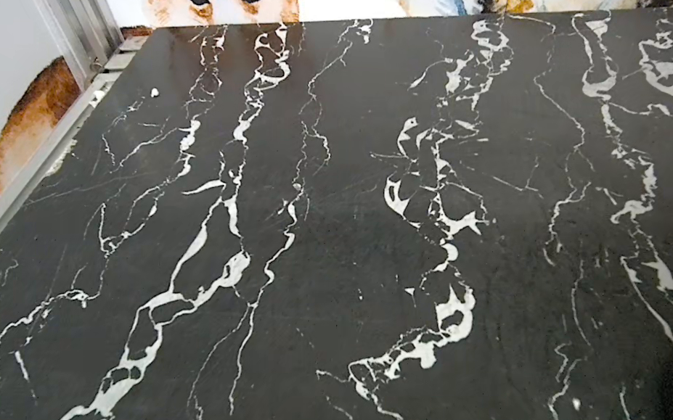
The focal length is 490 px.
Is the spot at pixel (170,419) further back in the scene than the spot at pixel (132,307)? Return JSON.
Answer: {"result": false}
Work out how far the spot at pixel (602,363) is from the camera's viewpoint. Answer in centimetres. Return JSON.
Answer: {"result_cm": 17.1}
Depth difference? the spot at pixel (49,49) vs. the spot at pixel (163,167). Answer in centimetres. Return JSON.
Answer: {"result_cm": 13.3}
Camera-to-spot at pixel (64,405) range? Answer in centimetres. Return JSON.
Answer: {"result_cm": 19.5}
Estimate how far from the lens the spot at pixel (72,397) is. Answer in centimetres. Return JSON.
Answer: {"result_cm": 19.7}
Length of the straight line joining the spot at pixel (132,307) and the spot at pixel (49,49)? Answer in centimetres. Return JSON.
Answer: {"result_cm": 29.3}
